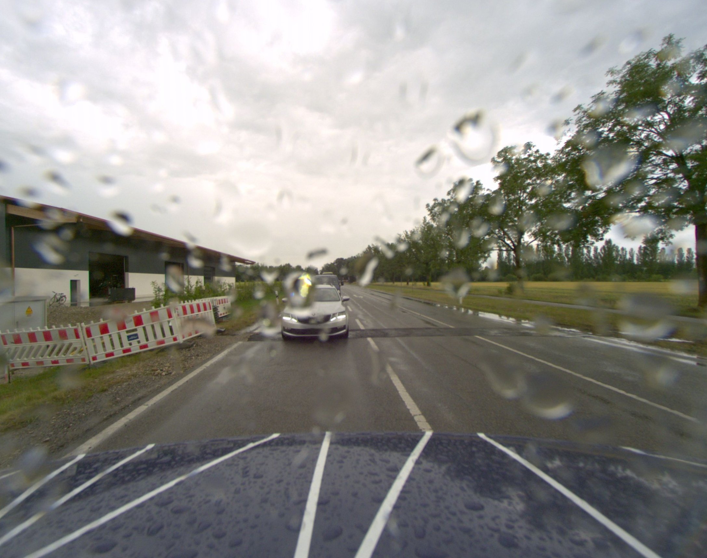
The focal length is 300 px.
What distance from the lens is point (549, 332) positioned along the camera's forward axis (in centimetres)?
970

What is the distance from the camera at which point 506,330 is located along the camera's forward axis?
10037mm

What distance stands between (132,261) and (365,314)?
1334 inches

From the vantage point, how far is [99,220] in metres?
22.5

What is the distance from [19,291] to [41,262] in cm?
291

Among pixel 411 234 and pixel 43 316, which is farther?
pixel 411 234

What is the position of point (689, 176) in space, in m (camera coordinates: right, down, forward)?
(13.68, -4.19, 13.44)

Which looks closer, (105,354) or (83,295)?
(105,354)

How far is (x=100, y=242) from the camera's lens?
1136 inches

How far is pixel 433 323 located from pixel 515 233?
968 inches

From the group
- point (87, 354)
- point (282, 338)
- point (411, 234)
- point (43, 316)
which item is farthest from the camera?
point (411, 234)

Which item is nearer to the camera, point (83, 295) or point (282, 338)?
point (282, 338)

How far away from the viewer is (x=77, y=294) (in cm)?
2617

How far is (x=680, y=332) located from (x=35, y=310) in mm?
19972

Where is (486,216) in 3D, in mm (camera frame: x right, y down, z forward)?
(10854, -5149, 25674)

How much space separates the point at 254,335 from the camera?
9006 mm

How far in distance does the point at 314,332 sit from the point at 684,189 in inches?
650

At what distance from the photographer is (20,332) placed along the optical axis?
25.9 feet

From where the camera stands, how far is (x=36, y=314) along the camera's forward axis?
27.5 feet

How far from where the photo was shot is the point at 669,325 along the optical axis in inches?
440

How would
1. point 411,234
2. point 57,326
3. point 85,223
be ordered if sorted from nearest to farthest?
point 57,326 < point 85,223 < point 411,234

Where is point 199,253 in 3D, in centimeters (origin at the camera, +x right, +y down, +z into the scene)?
(-2865, -471, 5265)

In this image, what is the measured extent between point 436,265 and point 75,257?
4356 centimetres
